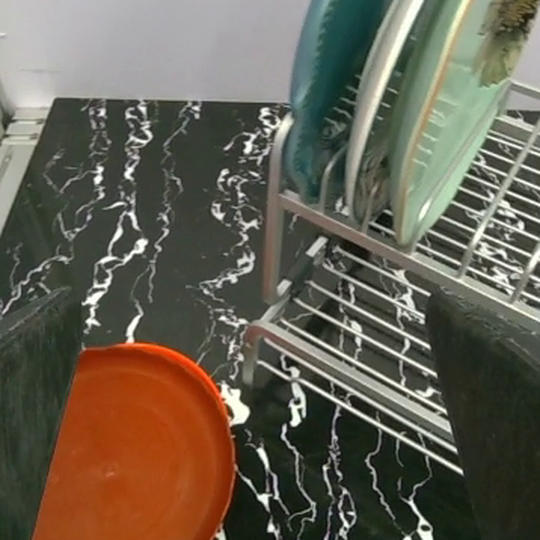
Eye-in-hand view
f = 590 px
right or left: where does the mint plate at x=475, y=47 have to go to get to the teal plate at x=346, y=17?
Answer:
left
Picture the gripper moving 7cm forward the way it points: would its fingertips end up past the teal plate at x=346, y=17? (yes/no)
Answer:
no
